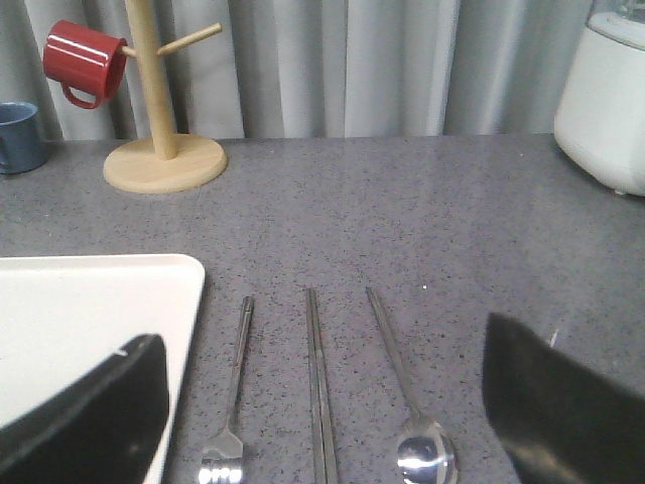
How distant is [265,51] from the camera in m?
0.663

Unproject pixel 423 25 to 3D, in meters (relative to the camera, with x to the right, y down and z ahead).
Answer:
(0.134, -0.263, 0.643)

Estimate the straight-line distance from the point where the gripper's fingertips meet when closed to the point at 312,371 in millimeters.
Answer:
259

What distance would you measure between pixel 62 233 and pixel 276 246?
0.717 feet

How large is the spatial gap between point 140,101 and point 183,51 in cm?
9.7

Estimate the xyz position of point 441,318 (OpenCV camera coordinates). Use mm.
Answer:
(101, 73, 412)

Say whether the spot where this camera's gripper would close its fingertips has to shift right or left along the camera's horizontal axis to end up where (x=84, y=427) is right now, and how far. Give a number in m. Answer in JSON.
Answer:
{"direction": "left", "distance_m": 0.040}

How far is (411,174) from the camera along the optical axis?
622mm

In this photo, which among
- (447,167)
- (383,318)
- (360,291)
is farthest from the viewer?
(447,167)

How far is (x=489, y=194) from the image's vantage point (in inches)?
22.96

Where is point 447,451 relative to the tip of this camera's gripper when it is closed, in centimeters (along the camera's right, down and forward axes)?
(7.7, 10.6, 19.7)

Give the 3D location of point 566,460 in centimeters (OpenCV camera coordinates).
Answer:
(4.0, 3.7, 8.2)

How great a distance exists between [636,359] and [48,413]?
0.416 metres

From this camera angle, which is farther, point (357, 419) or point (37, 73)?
point (37, 73)

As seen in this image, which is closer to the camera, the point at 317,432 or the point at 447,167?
the point at 317,432

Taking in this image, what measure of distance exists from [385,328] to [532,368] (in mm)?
314

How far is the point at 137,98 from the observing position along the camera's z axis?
2.234ft

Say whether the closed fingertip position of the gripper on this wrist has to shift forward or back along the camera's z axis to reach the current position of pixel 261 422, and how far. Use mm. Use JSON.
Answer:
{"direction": "forward", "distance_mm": 214}

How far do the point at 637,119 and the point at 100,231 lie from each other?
56.4 centimetres

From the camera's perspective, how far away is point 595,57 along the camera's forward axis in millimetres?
545

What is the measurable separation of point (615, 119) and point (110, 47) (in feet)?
1.785

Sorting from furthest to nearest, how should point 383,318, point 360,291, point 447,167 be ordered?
point 447,167 > point 360,291 > point 383,318

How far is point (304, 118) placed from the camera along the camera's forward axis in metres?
0.699

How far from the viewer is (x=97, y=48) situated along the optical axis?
529mm

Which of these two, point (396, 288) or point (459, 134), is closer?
point (396, 288)

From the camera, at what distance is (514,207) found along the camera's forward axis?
560 millimetres

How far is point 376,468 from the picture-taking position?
0.305 metres
